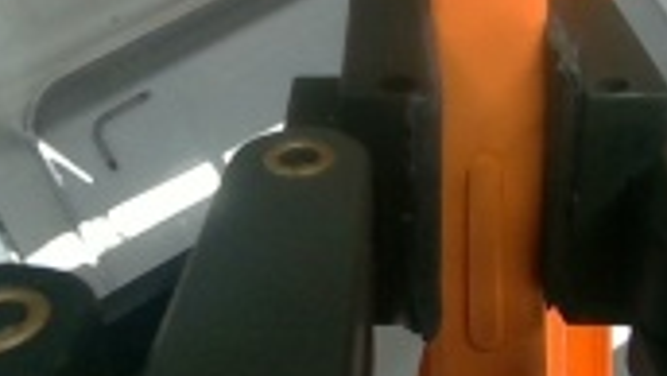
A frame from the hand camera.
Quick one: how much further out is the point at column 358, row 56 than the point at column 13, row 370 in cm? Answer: ~3.0 cm
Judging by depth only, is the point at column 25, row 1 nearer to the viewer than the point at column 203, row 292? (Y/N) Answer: N
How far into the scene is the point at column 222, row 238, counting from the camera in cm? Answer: ~7.1 cm
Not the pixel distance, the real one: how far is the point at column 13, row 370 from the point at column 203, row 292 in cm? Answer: ~1.4 cm
